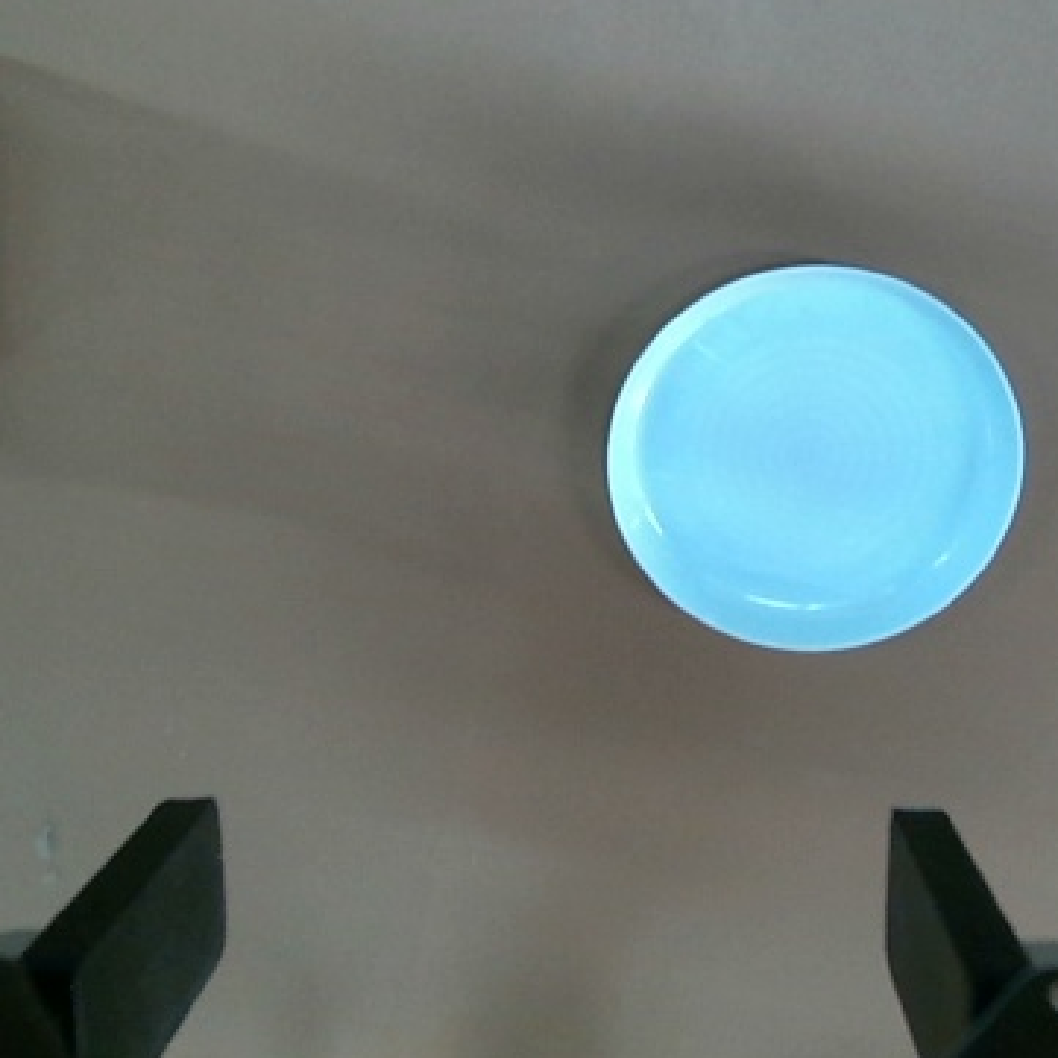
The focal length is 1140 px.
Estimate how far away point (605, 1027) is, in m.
0.652
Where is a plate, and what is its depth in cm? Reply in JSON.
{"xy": [819, 432], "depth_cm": 51.9}
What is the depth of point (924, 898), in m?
0.128
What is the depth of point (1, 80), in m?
0.496
